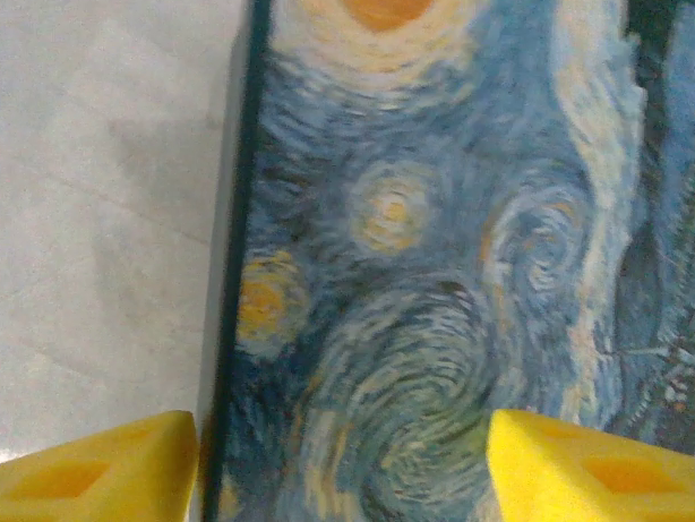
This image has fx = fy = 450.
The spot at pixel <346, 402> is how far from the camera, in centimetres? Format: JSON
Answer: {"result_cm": 9.9}
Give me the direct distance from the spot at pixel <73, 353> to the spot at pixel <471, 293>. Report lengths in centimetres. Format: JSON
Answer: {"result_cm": 11.8}
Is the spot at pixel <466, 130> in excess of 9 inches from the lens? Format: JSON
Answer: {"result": false}
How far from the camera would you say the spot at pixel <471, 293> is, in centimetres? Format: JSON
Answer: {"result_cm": 10.5}
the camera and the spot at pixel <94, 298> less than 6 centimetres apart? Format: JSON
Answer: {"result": false}
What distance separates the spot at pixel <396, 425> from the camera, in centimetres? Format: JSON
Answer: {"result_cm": 10.4}
